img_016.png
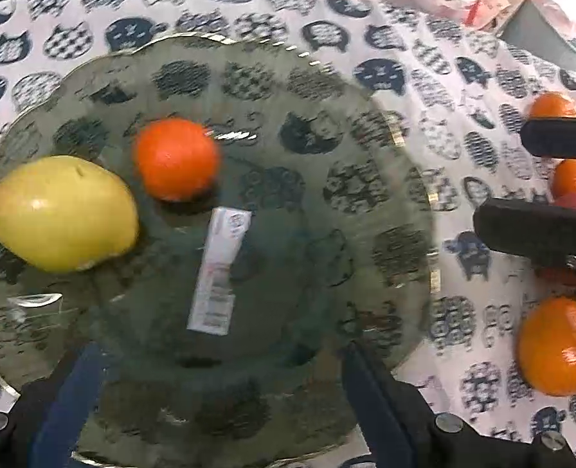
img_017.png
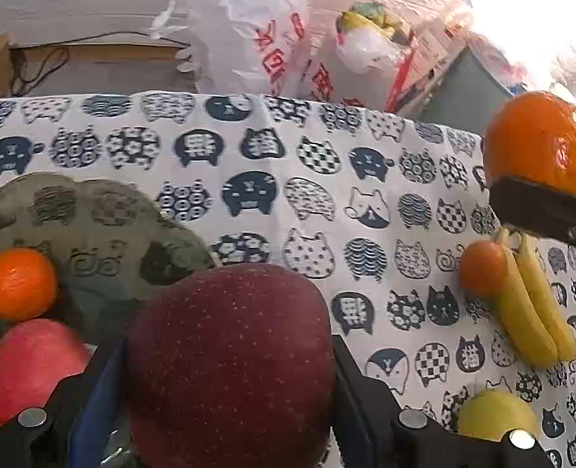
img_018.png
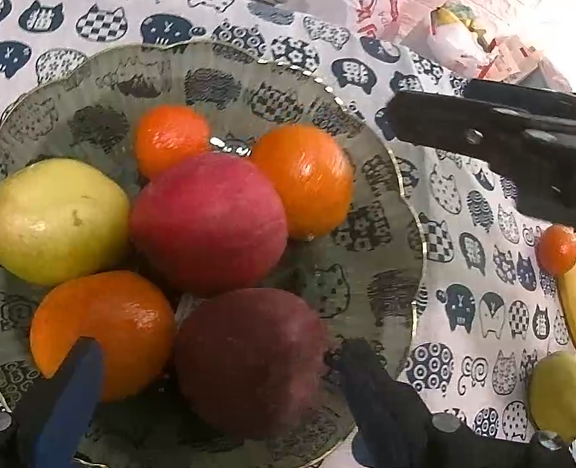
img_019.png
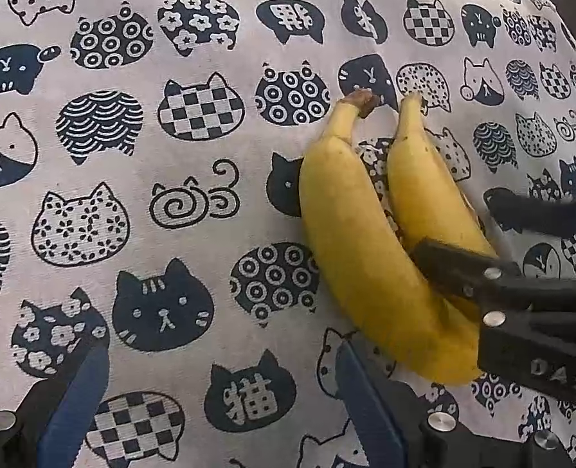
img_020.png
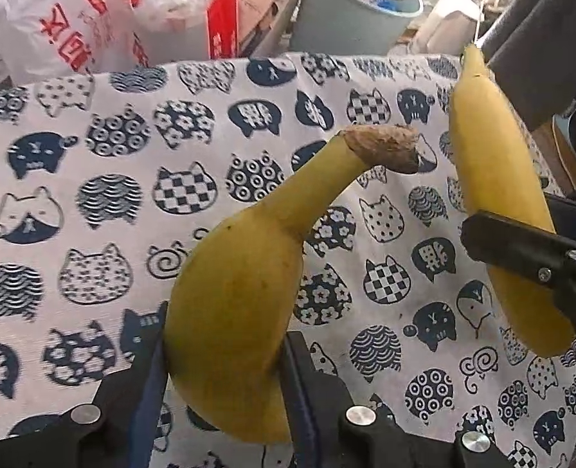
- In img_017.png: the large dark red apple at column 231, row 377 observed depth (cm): 7.9
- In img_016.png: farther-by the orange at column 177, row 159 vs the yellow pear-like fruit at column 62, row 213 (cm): 3.7
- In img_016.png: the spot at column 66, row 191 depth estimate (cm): 15.9
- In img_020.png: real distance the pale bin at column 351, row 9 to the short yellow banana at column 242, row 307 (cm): 67.5
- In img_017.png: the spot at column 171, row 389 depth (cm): 8.3
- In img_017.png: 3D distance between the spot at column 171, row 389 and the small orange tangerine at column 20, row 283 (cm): 16.7
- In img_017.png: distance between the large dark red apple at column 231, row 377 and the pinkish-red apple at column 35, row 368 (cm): 13.5
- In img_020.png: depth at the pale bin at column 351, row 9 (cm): 61.4
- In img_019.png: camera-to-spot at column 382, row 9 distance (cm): 21.6
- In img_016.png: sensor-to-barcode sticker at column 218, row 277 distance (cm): 21.9
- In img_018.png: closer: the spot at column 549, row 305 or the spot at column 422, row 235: spot at column 422, row 235
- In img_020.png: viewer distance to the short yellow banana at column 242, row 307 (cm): 9.8
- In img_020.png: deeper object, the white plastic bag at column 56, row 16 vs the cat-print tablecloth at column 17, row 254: white plastic bag
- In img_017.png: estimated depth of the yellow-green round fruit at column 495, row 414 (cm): 23.4
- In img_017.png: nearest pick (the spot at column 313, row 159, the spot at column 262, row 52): spot at column 313, row 159
